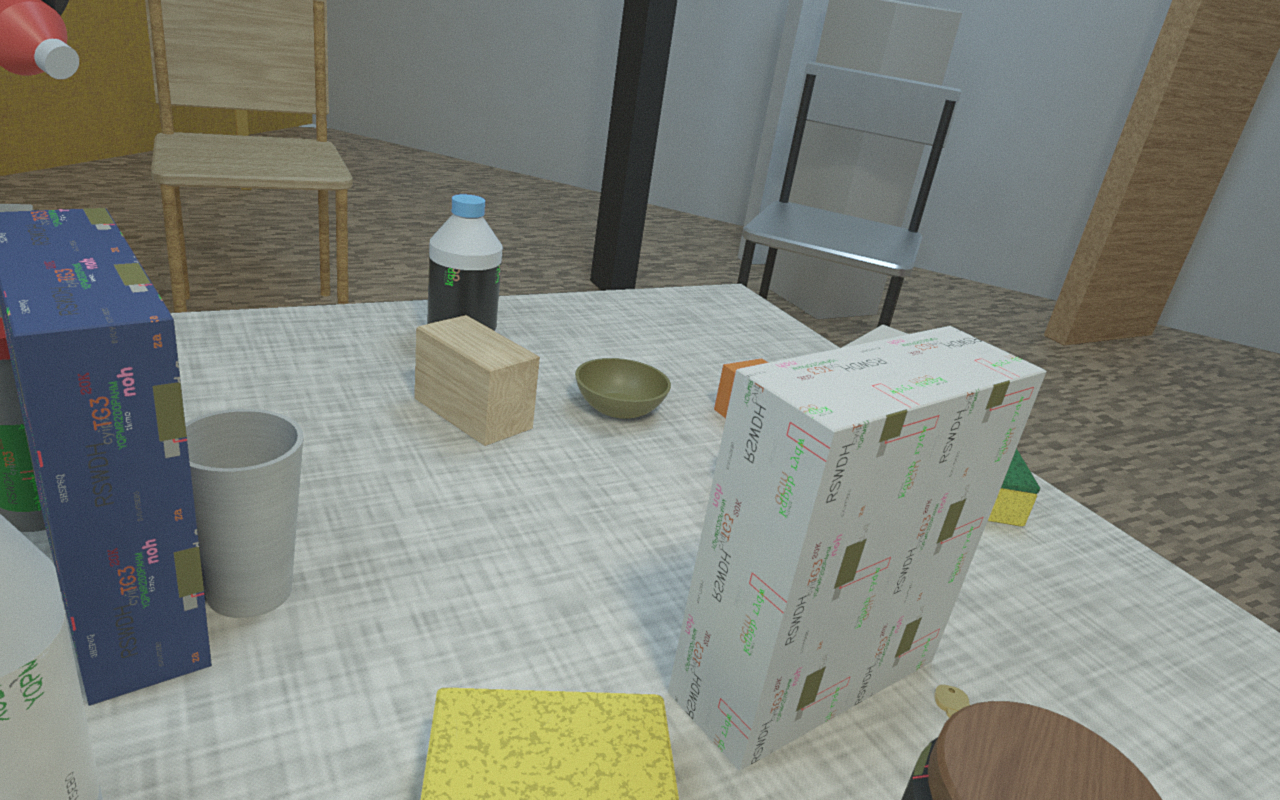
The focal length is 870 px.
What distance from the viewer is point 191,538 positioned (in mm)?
420

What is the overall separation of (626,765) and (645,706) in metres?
0.037

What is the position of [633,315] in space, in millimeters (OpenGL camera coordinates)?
(-7, 96, -991)

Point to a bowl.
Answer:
(622, 386)

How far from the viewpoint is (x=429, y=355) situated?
2.337 feet

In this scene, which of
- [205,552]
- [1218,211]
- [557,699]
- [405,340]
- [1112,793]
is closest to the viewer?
[1112,793]

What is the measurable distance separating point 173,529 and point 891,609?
1.198 ft

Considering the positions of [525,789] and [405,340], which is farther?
[405,340]

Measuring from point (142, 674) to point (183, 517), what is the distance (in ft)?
0.302

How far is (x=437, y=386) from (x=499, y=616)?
9.92 inches

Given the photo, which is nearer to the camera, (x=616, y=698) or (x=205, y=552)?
(x=616, y=698)

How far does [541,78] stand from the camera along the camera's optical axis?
410.3cm

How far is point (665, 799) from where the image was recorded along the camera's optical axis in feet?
1.249

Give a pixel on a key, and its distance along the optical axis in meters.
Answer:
[950, 699], 0.511 meters

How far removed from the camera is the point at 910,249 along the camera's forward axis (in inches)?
90.35

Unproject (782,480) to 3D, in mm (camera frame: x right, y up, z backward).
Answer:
(63, -36, -385)

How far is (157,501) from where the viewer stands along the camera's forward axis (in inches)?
15.79

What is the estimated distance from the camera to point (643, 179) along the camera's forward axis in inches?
110.36

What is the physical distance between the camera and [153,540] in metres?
0.408
